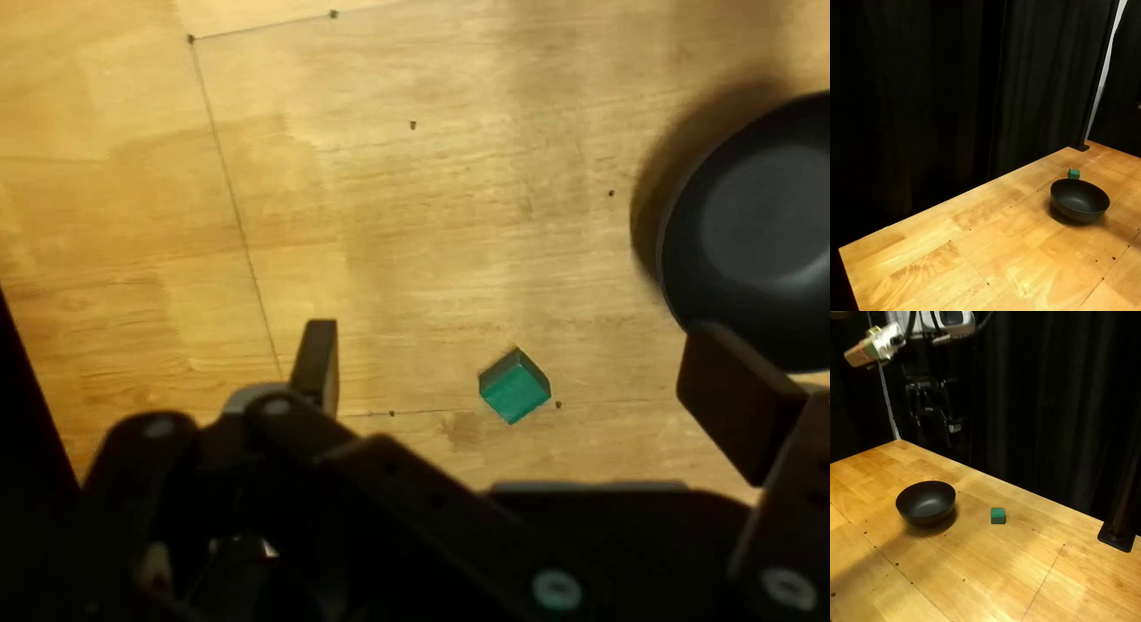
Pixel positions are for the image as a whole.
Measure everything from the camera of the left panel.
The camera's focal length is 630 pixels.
Prompt: Give an estimate of the distance between the spot at pixel (x=191, y=405) and the bowl @ (x=810, y=224). Answer in inches. Digits only.
Response: 21.9

Prompt: How far away does the spot at pixel (x=426, y=53) sit from the point where this was shot? Answer in inches. Digits only.
Response: 18.8

Prompt: how far is it the cube @ (x=515, y=388) to the spot at pixel (x=426, y=53)
Answer in inches. Digits only.
Response: 11.0

Prompt: Is the bowl @ (x=810, y=224) nearer than 9.7 inches to the camera or not?
Response: no

Prompt: Which is closest to the camera between the cube @ (x=515, y=388) and the spot at pixel (x=228, y=445)?
Response: spot at pixel (x=228, y=445)

Prompt: What distance is the spot at pixel (x=688, y=426) from the camera at? Answer in inches. Digits only.
Response: 22.0

Prompt: What's the camera depth reading for the spot at pixel (x=191, y=405)? Answer in inches. Digits only.
Response: 24.8

